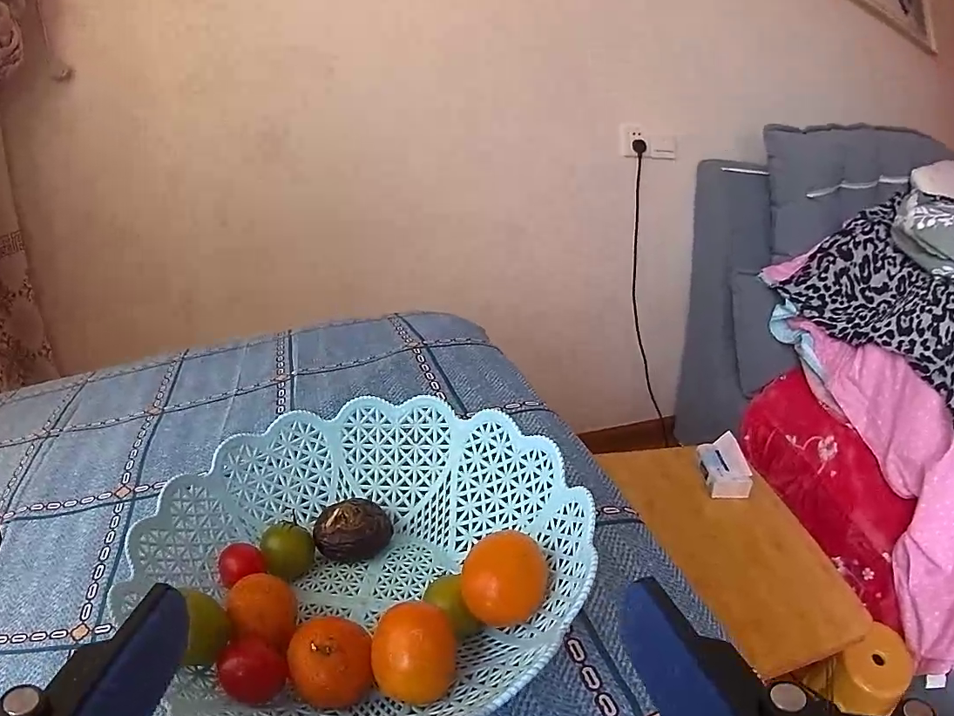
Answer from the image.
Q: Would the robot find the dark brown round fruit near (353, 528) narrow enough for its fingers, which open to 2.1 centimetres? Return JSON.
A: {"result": false}
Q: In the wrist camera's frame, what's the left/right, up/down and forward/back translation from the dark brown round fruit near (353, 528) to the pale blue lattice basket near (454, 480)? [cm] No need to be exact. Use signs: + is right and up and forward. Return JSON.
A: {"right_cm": 5, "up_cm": 2, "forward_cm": 2}
